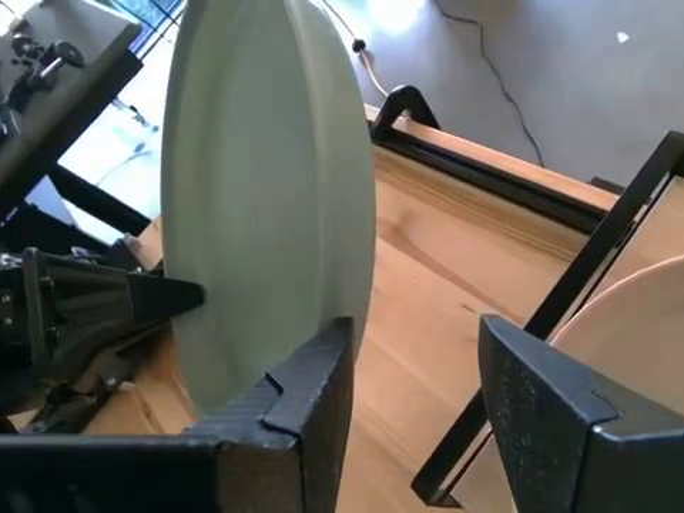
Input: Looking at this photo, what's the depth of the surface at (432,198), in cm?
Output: roughly 48.2 centimeters
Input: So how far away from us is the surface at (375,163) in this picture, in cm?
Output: roughly 54.7 centimeters
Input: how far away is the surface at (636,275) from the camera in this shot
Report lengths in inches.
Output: roughly 7.8 inches
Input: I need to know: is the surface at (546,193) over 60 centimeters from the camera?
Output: no
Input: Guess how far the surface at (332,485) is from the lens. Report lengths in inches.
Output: roughly 3.1 inches
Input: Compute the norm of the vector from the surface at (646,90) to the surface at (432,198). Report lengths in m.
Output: roughly 1.293 meters
